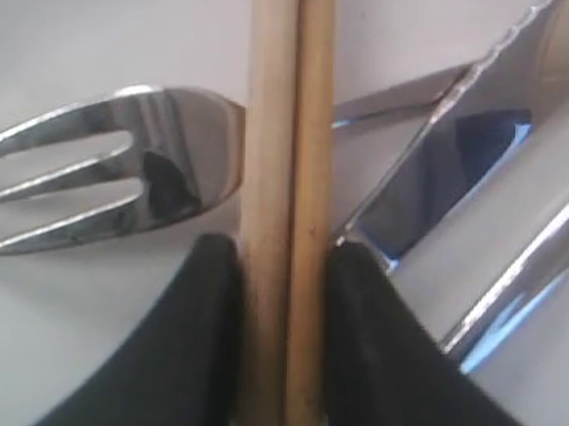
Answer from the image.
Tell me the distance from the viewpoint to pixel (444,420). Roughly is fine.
8 centimetres.
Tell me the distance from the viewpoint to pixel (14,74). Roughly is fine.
15 centimetres.
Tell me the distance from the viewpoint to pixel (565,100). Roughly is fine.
14 centimetres.
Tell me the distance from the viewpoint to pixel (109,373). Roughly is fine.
9 centimetres.
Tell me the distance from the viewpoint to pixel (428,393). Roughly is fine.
9 centimetres.
